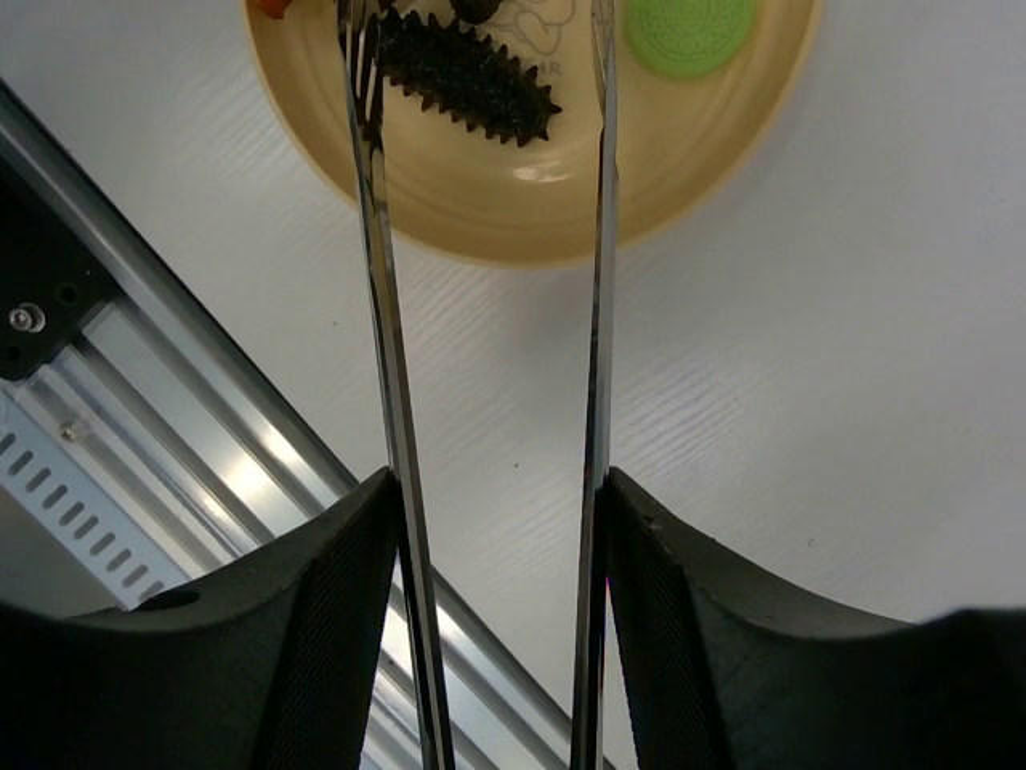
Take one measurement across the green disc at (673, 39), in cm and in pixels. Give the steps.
Physical span ≈ 4.2 cm
Endpoints: (627, 39), (746, 39)
Span in pixels = 746 - 627 = 119 px
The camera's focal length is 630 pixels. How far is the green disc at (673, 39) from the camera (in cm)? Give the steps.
Distance from the camera = focal length · physical span / span in pixels = 630 · 4.2 / 119 = 22.2 cm
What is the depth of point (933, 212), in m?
0.242
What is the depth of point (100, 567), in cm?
30.6
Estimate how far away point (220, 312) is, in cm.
27.3
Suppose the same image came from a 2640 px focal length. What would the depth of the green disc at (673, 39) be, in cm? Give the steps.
Distance from the camera = focal length · physical span / span in pixels = 2640 · 4.2 / 119 = 93.2 cm
